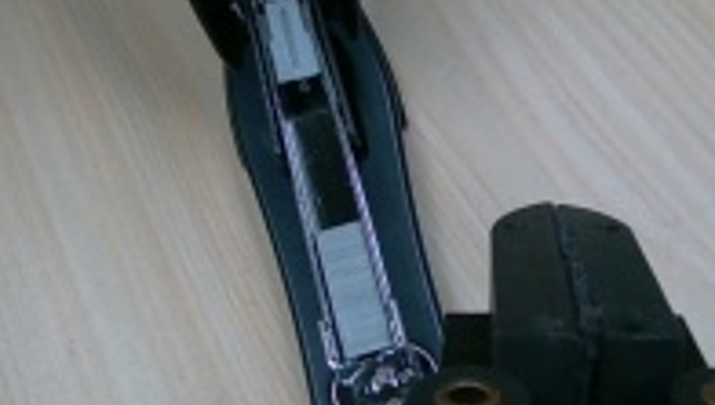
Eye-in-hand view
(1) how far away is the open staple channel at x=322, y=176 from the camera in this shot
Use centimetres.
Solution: 21 centimetres.
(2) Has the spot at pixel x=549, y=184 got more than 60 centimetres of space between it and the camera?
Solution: No.
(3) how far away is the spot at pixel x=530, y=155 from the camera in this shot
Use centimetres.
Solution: 25 centimetres.
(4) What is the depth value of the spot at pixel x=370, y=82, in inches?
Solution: 10 inches.
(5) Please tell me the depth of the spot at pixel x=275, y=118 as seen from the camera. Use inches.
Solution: 9 inches.
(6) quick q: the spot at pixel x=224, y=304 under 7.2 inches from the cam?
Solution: No.
